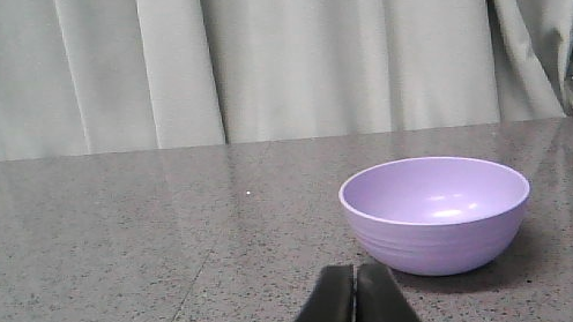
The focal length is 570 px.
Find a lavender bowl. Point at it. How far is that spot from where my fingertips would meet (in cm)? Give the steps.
Where the fingertips would meet: at (358, 305), depth ≈ 12.0 cm
Lavender bowl: at (428, 231), depth ≈ 35.0 cm
Ahead = object depth - fingertip depth = 35.0 - 12.0 = 23.0 cm
Right of the fingertips ≈ 4.3 cm
Down from the fingertips ≈ 1.2 cm
Distance = sqrt(ahead^2 + right^2 + down^2) = sqrt(23.0^2 + 4.3^2 + 1.2^2) = 23.4 cm
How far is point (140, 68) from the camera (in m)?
0.771
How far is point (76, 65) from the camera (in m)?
0.754
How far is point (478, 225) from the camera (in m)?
0.349
